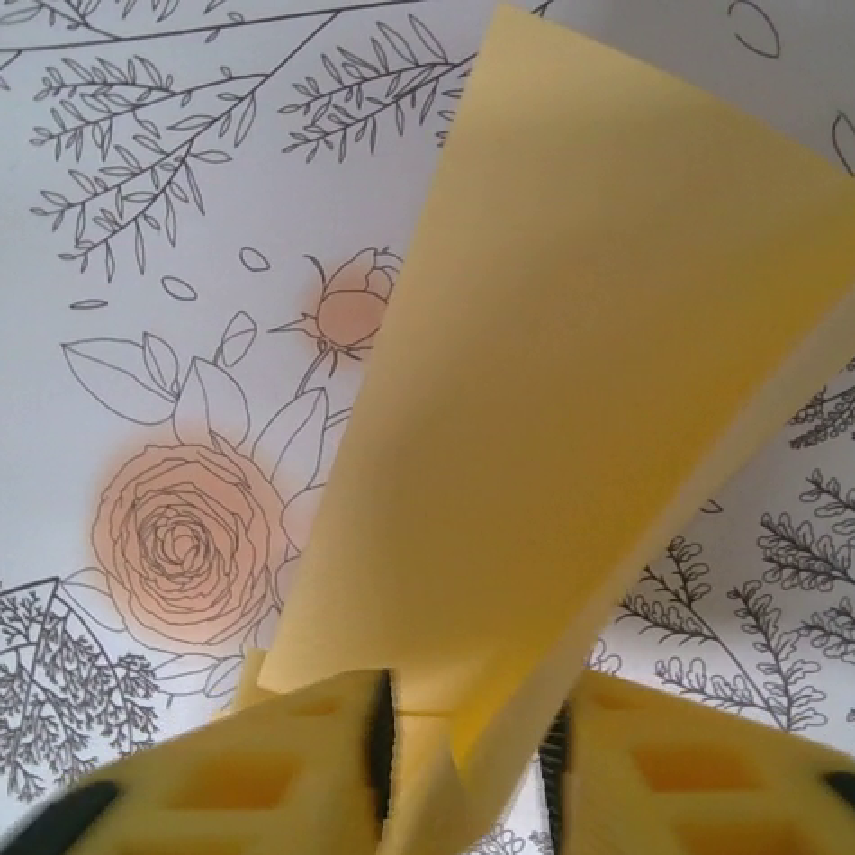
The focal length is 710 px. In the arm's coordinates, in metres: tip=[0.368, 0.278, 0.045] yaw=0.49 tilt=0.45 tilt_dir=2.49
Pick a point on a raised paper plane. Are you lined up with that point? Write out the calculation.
Raised paper plane: at (598, 396)
Spot straight below the gripper: (494, 640)
Error right in the picture ~ 0.018 m
Error up in the picture ~ 0.039 m
Picture right, in the arm's axes = (cos(yaw), sin(yaw)) = (cos(0.49), sin(0.49)) = (0.882, 0.471)
Picture up, in the arm's axes = (-sin(yaw), cos(yaw)) = (-0.471, 0.882)
Move = error right * picture right + error up * picture up = 0.018 * (0.882, 0.471) + 0.039 * (-0.471, 0.882) = (-0.002, 0.043) m
Goal = tip + move = (0.368, 0.278) + (-0.002, 0.043) = (0.366, 0.321) m
Distance to move = sqrt((-0.002)**2 + 0.043**2) = 0.043 m
Lined up (within 0.02 m)? 0.043 >= 0.02, so no
